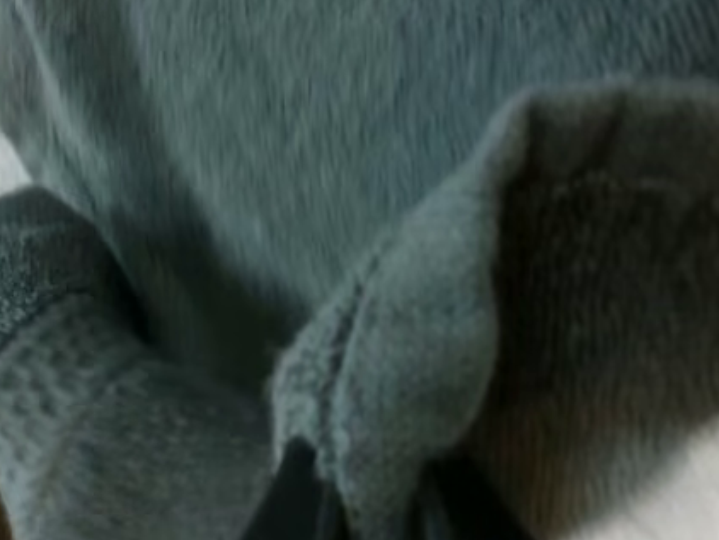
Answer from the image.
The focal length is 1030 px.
- Under 10in from the camera, the spot at pixel (x=382, y=130)? Yes or no?
- Yes
- From the camera, how far is the spot at pixel (x=126, y=94)?
- 7.8in
- Looking at this photo, is the spot at pixel (x=121, y=22) or the spot at pixel (x=682, y=51) farther from where the picture was taken?
- The spot at pixel (x=121, y=22)
- In the actual world, the spot at pixel (x=111, y=63) is how far from the spot at pixel (x=225, y=94)?
- 1.3in
- Tell me the distance from the viewpoint to the spot at pixel (x=242, y=55).
- 6.6in
- How far away from the viewer does the spot at pixel (x=225, y=94) sit?
- 6.9in
